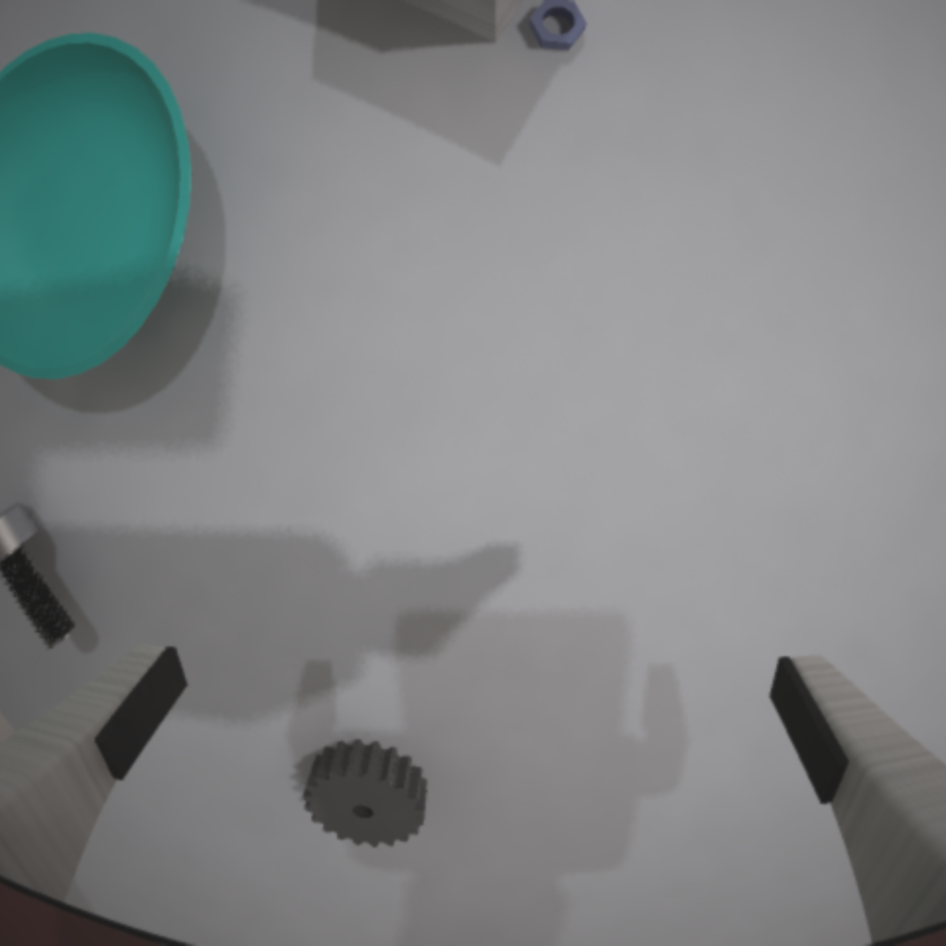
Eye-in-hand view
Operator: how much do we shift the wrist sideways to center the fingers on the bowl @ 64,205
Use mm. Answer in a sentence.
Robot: It comes to 130 mm to the left.
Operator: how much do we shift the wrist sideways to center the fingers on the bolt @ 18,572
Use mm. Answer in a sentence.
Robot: It comes to 165 mm to the left.
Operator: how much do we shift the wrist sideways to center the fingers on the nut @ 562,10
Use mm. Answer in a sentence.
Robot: It comes to 19 mm to the right.
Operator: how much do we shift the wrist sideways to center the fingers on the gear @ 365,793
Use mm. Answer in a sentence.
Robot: It comes to 48 mm to the left.
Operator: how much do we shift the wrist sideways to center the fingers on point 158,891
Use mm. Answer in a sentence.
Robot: It comes to 198 mm to the left.
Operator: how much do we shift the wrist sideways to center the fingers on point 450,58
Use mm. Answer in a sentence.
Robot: It comes to 11 mm to the left.
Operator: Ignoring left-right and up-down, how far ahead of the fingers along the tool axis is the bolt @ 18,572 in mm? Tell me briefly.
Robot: Something like 65 mm.
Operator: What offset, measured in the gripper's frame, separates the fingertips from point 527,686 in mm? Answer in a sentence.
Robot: The move is 10 mm to the right, 75 mm down and 93 mm forward.
